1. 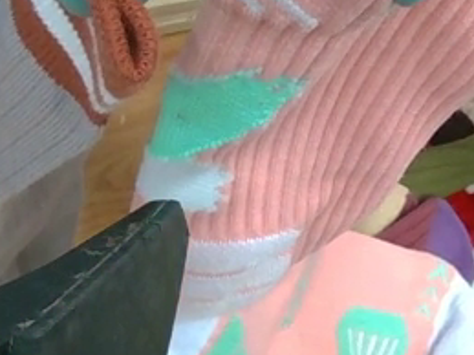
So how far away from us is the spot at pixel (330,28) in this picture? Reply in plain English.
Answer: The spot at pixel (330,28) lies at roughly 5.1 inches from the camera.
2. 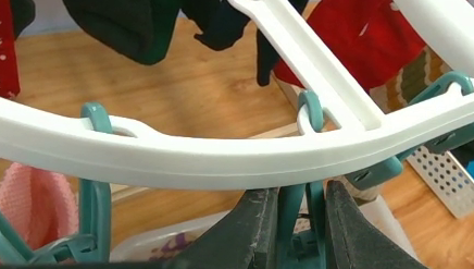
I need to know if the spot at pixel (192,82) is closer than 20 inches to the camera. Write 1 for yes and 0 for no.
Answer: 0
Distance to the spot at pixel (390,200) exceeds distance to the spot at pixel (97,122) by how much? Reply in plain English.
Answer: Behind the spot at pixel (97,122), at a greater camera distance, sits the spot at pixel (390,200), by 24.4 inches.
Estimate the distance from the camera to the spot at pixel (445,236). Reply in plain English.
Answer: The depth of the spot at pixel (445,236) is 29.0 inches.
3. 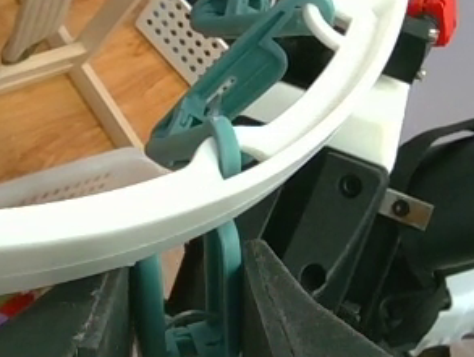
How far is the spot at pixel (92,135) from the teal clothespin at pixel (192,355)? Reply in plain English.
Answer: The spot at pixel (92,135) and the teal clothespin at pixel (192,355) sit about 23.8 inches from each other.
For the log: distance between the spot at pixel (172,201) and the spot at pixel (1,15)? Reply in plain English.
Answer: The segment joining the spot at pixel (172,201) and the spot at pixel (1,15) has a length of 26.6 inches.
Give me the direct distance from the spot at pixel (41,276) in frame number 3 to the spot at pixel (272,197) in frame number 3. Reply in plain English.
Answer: The 3D distance between the spot at pixel (41,276) in frame number 3 and the spot at pixel (272,197) in frame number 3 comes to 5.6 inches.
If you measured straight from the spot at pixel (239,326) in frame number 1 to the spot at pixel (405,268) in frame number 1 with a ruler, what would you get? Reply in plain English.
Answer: Measured in 3D, the distance from the spot at pixel (239,326) in frame number 1 to the spot at pixel (405,268) in frame number 1 is 5.1 inches.
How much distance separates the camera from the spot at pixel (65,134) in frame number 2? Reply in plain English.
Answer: In camera coordinates, the spot at pixel (65,134) in frame number 2 has a depth of 4.4 inches.
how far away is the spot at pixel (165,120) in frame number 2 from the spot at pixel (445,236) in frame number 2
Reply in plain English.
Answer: A string stretched from the spot at pixel (445,236) in frame number 2 to the spot at pixel (165,120) in frame number 2 would measure 19.1 inches.
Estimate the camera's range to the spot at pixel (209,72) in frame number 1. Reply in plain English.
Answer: Looking through the camera, the spot at pixel (209,72) in frame number 1 is about 5.8 inches away.
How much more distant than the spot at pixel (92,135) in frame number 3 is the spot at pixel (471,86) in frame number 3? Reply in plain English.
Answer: Depth-wise, the spot at pixel (471,86) in frame number 3 exceeds the spot at pixel (92,135) in frame number 3 by 6.8 inches.
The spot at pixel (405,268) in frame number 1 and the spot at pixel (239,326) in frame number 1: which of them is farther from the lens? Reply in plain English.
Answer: Comparing the spot at pixel (405,268) in frame number 1 with the spot at pixel (239,326) in frame number 1, the object at greater depth is the spot at pixel (405,268) in frame number 1.
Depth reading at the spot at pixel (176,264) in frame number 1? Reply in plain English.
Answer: The distance between the camera and the spot at pixel (176,264) in frame number 1 comes out to 5.9 inches.
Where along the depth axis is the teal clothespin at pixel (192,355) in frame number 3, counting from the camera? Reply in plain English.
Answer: Relative to the camera, the teal clothespin at pixel (192,355) in frame number 3 sits at a depth of 5.1 inches.
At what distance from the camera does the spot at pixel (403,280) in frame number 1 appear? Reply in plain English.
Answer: The distance from the camera to the spot at pixel (403,280) in frame number 1 is 15.0 inches.
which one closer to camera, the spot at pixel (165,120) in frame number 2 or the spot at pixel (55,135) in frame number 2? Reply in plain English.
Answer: Weighing the spot at pixel (165,120) in frame number 2 against the spot at pixel (55,135) in frame number 2 for camera distance, the nearer is the spot at pixel (55,135) in frame number 2.
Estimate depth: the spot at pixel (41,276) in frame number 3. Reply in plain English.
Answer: The depth of the spot at pixel (41,276) in frame number 3 is 3.9 inches.
